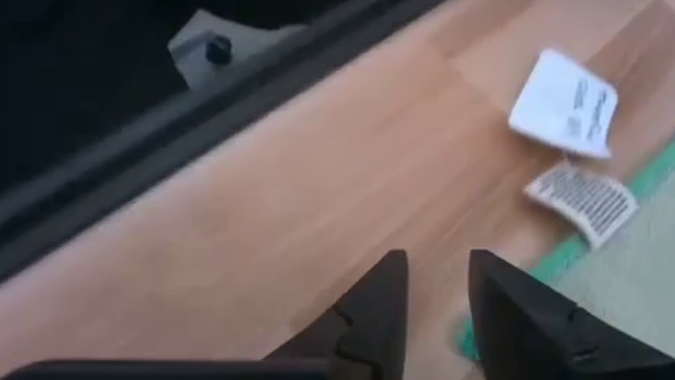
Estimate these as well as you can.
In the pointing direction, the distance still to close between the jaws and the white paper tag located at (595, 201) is 0.05 m.
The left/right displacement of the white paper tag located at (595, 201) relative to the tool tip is 0.06 m to the right.
